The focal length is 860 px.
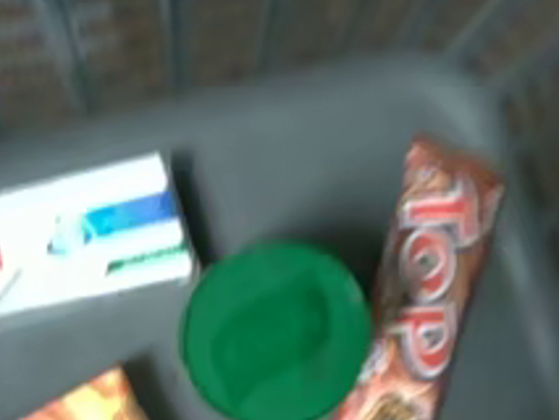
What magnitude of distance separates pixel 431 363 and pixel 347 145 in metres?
0.106

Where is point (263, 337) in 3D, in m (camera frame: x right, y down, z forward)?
(-0.004, 0.044, 0.296)

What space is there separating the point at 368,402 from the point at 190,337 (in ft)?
0.352

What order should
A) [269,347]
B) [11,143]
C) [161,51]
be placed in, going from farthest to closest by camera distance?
[11,143]
[161,51]
[269,347]

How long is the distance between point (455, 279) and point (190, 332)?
133mm

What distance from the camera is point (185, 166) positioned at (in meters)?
0.386

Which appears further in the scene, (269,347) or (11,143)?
(11,143)

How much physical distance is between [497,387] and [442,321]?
47mm

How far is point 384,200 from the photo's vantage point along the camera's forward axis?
15.46 inches

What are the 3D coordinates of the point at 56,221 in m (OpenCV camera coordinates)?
(-0.085, 0.005, 0.351)

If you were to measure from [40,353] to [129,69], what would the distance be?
0.124 metres

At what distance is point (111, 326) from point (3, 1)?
155 millimetres

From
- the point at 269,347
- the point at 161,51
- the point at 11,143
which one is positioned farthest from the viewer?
the point at 11,143

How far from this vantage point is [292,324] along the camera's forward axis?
0.298 m

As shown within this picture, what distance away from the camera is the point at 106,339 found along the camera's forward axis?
0.372 metres

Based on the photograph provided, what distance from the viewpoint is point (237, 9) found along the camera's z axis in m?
0.309

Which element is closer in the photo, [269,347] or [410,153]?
[269,347]

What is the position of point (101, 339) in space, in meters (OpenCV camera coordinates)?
(-0.072, 0.054, 0.372)

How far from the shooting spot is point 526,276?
1.280ft

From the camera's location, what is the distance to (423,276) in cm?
37.2

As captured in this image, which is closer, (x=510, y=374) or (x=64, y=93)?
(x=64, y=93)

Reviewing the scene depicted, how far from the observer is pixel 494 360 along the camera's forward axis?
386 millimetres

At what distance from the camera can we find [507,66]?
371 mm
